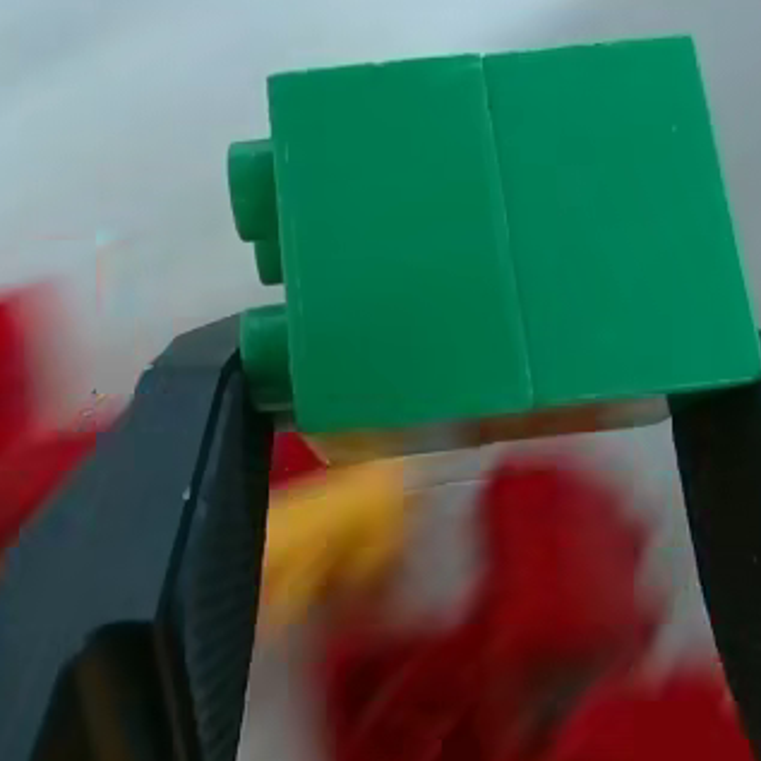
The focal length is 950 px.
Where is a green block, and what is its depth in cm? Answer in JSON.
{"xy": [630, 277], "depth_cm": 8.1}
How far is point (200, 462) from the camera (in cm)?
7.3
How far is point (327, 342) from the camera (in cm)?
7.9
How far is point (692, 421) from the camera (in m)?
0.09
